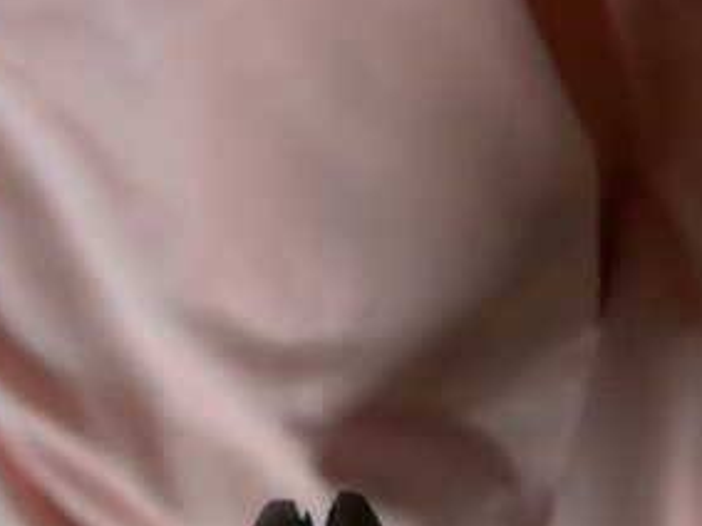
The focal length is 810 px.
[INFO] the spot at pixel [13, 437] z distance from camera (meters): 0.15
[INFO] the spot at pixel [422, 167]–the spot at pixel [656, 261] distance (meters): 0.04
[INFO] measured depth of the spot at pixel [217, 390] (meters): 0.14
